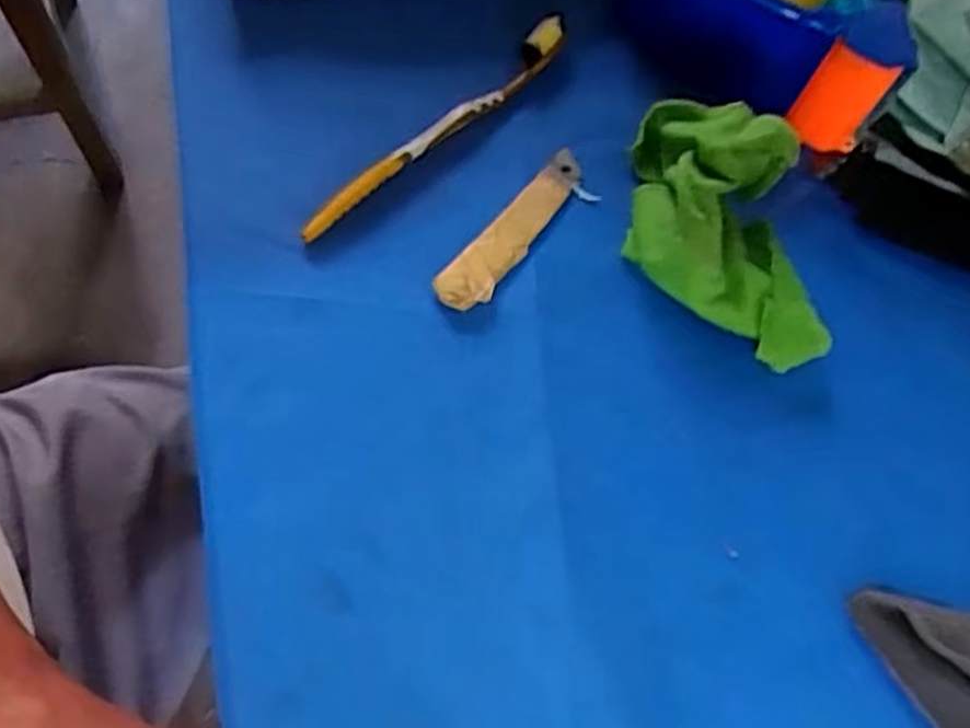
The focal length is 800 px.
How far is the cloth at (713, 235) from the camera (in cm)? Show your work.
Opposite edges: (771, 114), (771, 371)
True size parallel to the image plane ≈ 12.1 cm
Apparent size = 371 - 114 = 257 px
Distance from the camera = focal length × true size / apparent size = 800 × 12.1 / 257 = 37.7 cm
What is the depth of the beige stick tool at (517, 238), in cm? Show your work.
Opposite edges: (580, 169), (444, 307)
True size parallel to the image plane ≈ 9.6 cm
Apparent size = √((580 - 444)² + (307 - 169)²) = 194 px
Distance from the camera = focal length × true size / apparent size = 800 × 9.6 / 194 = 39.6 cm
